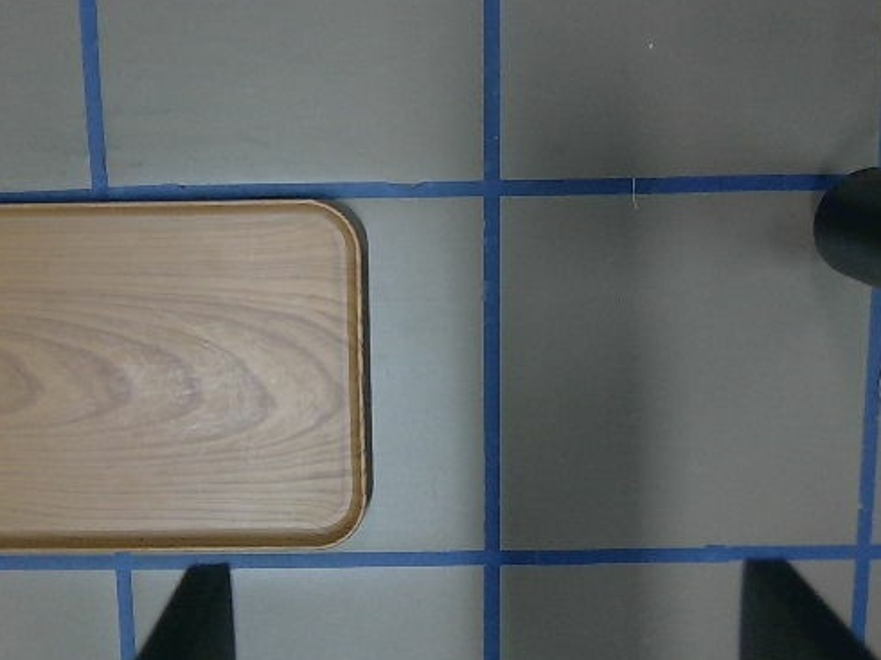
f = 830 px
Question: Is the wooden tray at (106, 376) on the left or right of the gripper as seen in the photo?
A) right B) left
Answer: B

Question: If we only count the gripper's forward direction, how far is the wooden tray at (106, 376) from the fingertips?
A) 10 cm B) 19 cm C) 37 cm
Answer: C

